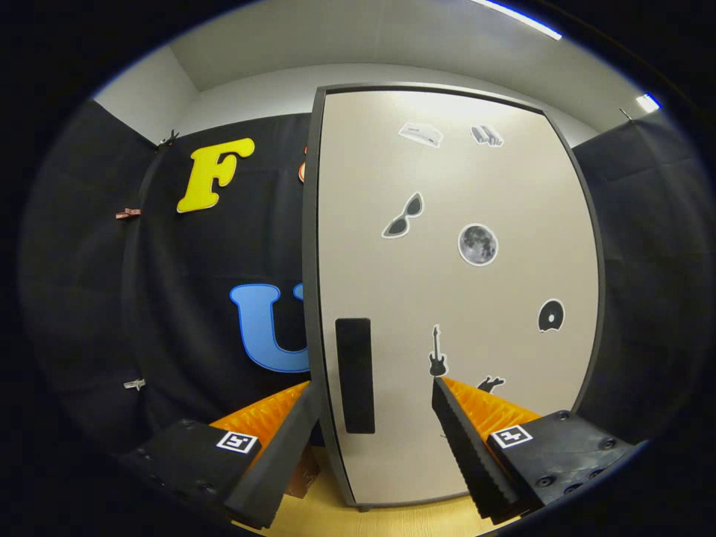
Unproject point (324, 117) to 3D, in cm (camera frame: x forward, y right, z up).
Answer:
(24.3, -4.5, 21.1)

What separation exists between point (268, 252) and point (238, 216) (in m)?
0.168

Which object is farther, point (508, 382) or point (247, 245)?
point (247, 245)

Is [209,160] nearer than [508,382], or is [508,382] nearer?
[508,382]

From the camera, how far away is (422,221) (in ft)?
0.731

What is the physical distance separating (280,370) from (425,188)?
0.682 metres

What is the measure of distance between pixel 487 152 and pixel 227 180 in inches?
29.49

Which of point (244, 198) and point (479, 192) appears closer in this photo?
point (479, 192)

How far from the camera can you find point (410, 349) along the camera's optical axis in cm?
21.3

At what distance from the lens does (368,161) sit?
232 millimetres

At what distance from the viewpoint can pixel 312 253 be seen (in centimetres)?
22.6

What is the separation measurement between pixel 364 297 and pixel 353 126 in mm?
220

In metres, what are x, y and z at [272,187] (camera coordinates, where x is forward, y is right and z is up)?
(0.677, -0.262, 0.283)

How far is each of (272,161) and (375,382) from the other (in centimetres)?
76.0

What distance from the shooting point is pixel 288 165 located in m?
0.683

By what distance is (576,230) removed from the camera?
20.6 cm

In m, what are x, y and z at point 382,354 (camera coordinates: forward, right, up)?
(0.214, 0.022, -0.092)

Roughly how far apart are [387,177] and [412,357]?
0.203m

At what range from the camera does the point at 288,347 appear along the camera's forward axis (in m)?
0.654

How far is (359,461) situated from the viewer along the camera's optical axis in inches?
8.00

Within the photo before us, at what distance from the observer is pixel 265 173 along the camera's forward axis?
679mm
